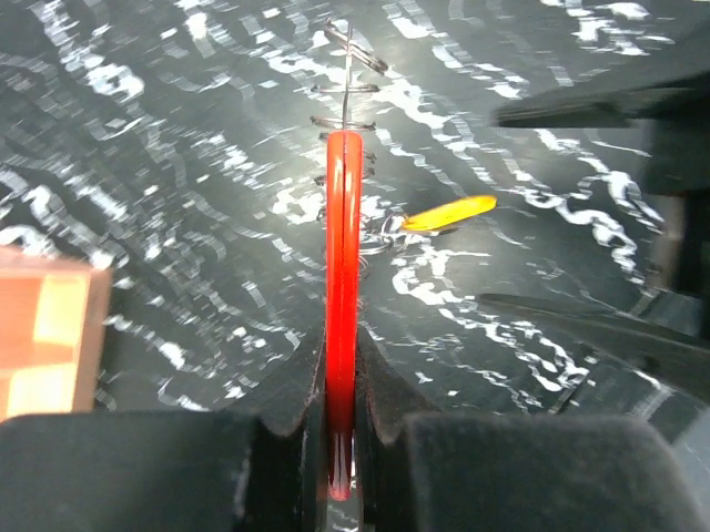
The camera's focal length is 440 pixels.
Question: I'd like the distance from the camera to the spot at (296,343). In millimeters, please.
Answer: 422

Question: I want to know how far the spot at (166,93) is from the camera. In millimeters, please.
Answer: 380

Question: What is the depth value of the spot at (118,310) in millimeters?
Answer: 411

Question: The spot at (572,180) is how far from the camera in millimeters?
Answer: 406

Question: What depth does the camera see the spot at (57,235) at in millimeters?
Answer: 397

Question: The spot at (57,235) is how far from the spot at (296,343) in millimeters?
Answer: 243

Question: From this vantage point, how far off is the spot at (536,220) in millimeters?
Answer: 411

